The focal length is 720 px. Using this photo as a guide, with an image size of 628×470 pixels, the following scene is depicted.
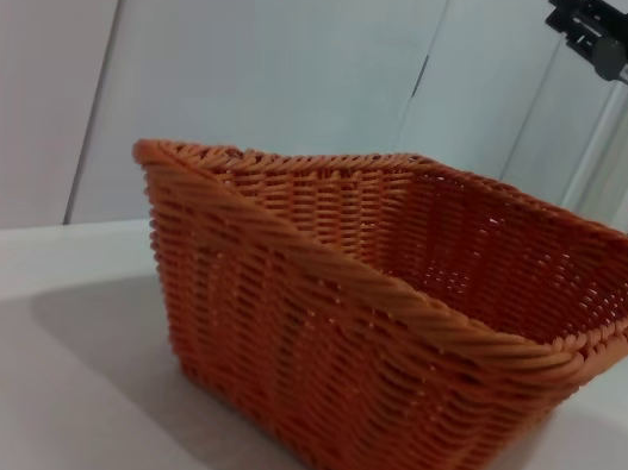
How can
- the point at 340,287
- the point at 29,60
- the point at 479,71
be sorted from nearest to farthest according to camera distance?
the point at 340,287 → the point at 29,60 → the point at 479,71

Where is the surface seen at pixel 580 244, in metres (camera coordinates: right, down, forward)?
(0.185, 0.007, 0.503)

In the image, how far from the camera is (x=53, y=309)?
1.411 feet

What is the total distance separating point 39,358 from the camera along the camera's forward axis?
0.38 metres

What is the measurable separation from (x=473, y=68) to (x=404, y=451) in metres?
0.69

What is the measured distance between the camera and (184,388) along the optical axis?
0.39 meters

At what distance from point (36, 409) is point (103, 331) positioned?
0.294ft

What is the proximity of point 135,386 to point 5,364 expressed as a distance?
0.06 metres

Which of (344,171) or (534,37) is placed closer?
(344,171)

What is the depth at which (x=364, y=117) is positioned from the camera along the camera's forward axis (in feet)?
2.54

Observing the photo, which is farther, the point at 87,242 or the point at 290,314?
the point at 87,242

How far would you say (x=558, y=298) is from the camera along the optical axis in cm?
51.4

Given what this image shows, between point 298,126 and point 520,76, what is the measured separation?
457 millimetres

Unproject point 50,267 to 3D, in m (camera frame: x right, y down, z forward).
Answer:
(-0.173, 0.021, 0.482)

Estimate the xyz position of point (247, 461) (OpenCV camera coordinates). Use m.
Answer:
(-0.032, 0.109, 0.351)

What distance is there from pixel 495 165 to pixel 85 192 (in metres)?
0.70

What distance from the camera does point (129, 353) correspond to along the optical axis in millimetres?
410

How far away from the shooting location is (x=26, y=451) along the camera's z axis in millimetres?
312

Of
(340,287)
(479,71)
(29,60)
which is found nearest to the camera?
(340,287)

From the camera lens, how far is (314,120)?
71.5cm

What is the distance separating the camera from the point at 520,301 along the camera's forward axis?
1.756 ft

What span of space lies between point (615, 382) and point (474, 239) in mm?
181

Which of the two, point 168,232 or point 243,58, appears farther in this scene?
point 243,58
